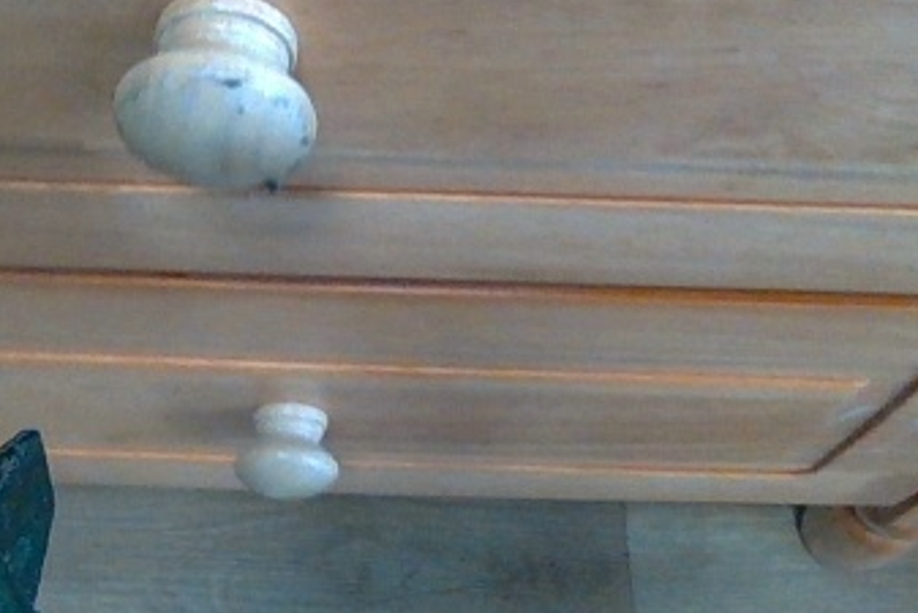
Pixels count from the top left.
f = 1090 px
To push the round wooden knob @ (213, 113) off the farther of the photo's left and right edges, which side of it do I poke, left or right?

left

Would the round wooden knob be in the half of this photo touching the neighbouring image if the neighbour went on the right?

no

